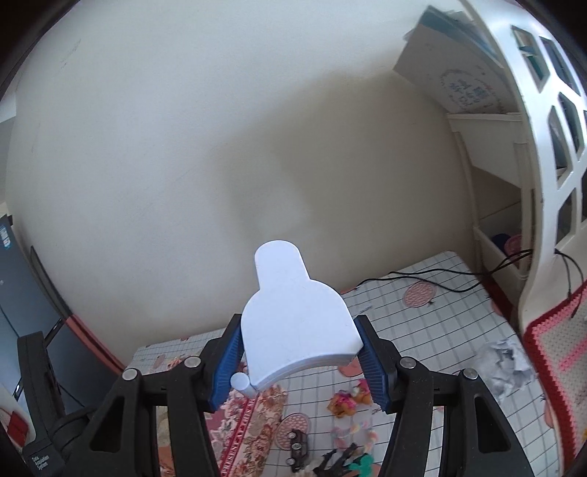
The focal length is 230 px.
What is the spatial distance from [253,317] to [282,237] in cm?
42.4

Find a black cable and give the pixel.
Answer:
[422,273]

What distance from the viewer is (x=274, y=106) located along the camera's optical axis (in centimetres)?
37.4

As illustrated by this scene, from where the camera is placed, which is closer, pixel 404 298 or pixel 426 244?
pixel 404 298

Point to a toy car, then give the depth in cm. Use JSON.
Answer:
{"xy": [297, 446], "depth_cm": 23.9}

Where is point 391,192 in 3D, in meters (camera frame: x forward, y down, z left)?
(0.435, -0.144, -0.200)

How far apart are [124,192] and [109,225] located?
17.3 centimetres

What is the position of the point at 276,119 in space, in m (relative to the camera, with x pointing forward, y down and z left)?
(0.389, -0.280, 0.042)

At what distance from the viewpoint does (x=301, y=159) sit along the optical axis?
42.8cm

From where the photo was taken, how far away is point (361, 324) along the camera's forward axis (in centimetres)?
10.3

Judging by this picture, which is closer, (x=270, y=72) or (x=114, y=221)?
(x=270, y=72)

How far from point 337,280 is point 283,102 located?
0.430m

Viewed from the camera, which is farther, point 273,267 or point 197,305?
point 197,305

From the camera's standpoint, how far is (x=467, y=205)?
412 mm

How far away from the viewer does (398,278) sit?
1.492 ft

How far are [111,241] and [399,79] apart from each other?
0.969 m

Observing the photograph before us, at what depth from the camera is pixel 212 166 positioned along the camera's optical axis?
1.487 feet

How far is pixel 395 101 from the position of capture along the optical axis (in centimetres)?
33.4

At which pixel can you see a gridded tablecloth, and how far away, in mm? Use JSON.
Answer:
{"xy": [440, 330], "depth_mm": 307}

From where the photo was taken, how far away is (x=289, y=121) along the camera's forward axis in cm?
38.8
